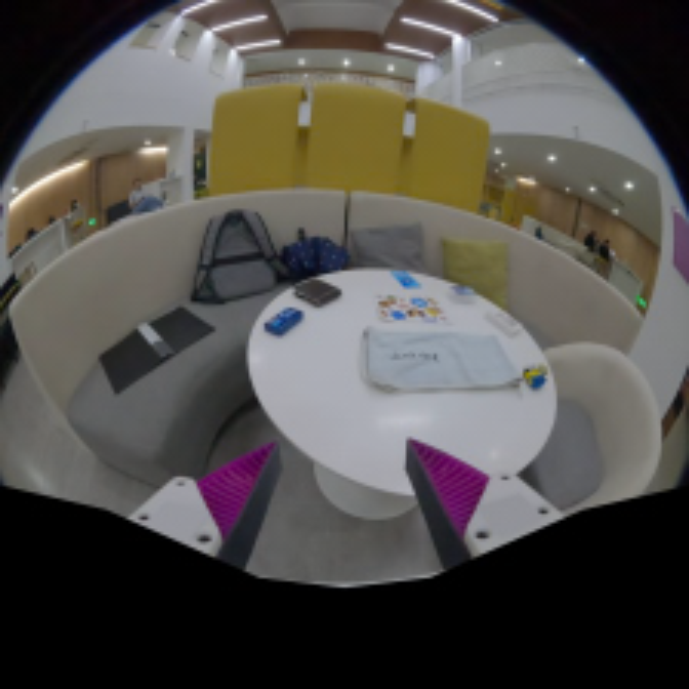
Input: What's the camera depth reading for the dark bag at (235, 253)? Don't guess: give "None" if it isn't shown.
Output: 1205 mm
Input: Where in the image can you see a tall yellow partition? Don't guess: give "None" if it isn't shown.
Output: (346, 133)
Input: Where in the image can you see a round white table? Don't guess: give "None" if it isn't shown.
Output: (324, 416)
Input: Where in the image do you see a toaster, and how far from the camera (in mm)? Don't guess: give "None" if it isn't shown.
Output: None
